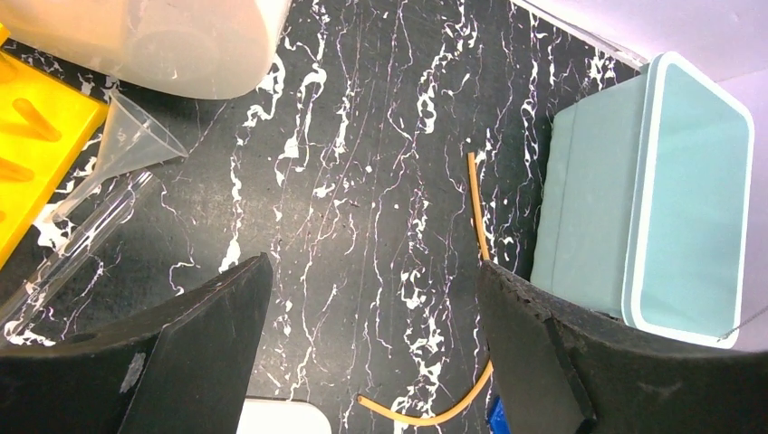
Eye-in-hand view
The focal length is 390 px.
Prompt: Between the teal bin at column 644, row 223 and the yellow holed rack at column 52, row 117, which lies closer to the gripper fingers?
Response: the yellow holed rack

Prompt: What distance separates the tan rubber tube at column 379, row 407 from the camera? A rough figure will do.
Response: 392 mm

Prompt: Estimate the left/right move needed to align the gripper with the tan rubber tube at column 379, row 407. A rough figure will do.
Response: right: 5 mm

